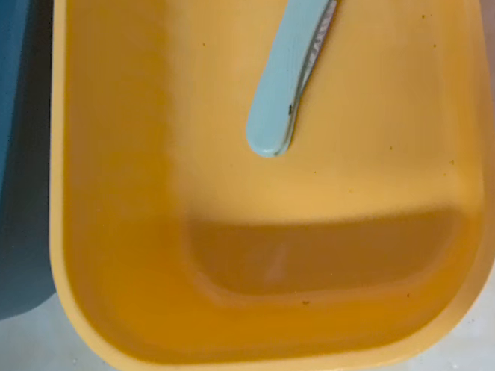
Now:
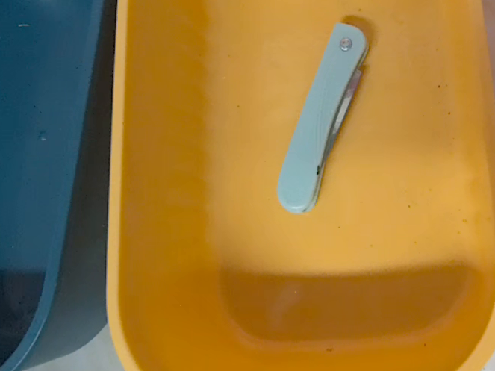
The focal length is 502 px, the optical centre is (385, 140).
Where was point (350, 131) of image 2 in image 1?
[325, 67]
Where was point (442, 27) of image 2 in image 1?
out of view
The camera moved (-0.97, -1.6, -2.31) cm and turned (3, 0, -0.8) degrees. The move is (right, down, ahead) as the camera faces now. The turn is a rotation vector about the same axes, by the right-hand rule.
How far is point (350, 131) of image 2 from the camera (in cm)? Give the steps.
Match in image 1: (325, 67)
Lens distortion: small, but non-square pixels can throw off triangulation
Depth ≈ 27.2 cm
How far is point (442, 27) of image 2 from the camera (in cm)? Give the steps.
Match in image 1: out of view, so can't triangulate
Depth ≈ 27.6 cm
